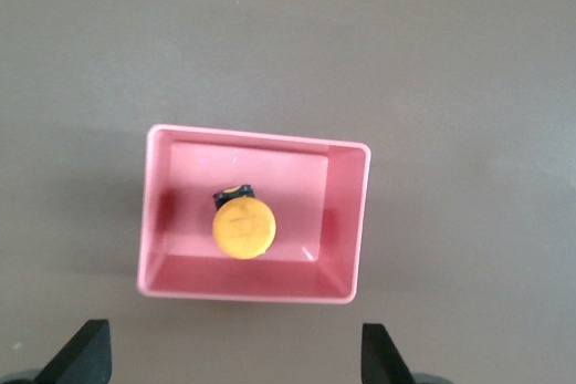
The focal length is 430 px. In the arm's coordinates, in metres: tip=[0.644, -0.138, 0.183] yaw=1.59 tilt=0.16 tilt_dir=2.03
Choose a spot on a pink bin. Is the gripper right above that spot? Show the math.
Pink bin: pixel (311, 180)
Where the gripper would land: (220, 241)
Offset right in the picture ≈ 0.074 m
Offset up in the picture ≈ 0.048 m
Picture right, in the arm's axes = (cos(yaw), sin(yaw)) = (cos(1.59), sin(1.59)) = (-0.019, 1.000)
Picture up, in the arm's axes = (-sin(yaw), cos(yaw)) = (-1.000, -0.019)
Move = offset right × picture right + offset up × picture up = 0.074 × (-0.019, 1.000) + 0.048 × (-1.000, -0.019) = (-0.049, 0.073) m
New position = tip + move = (0.644, -0.138) + (-0.049, 0.073) = (0.595, -0.065) m
Distance to move = √((-0.049)² + 0.073²) = 0.088 m
Lined up (within 0.02 m)? 0.088 ≥ 0.02, so no
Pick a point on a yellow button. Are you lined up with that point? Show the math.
Yellow button: pixel (244, 222)
Where the gripper would land: (220, 241)
Offset right in the picture ≈ 0.012 m
Offset up in the picture ≈ 0.027 m
Picture right, in the arm's axes = (cos(yaw), sin(yaw)) = (cos(1.59), sin(1.59)) = (-0.019, 1.000)
Picture up, in the arm's axes = (-sin(yaw), cos(yaw)) = (-1.000, -0.019)
Move = offset right × picture right + offset up × picture up = 0.012 × (-0.019, 1.000) + 0.027 × (-1.000, -0.019) = (-0.027, 0.011) m
New position = tip + move = (0.644, -0.138) + (-0.027, 0.011) = (0.617, -0.127) m
Distance to move = √((-0.027)² + 0.011²) = 0.029 m
Lined up (within 0.02 m)? 0.029 ≥ 0.02, so no
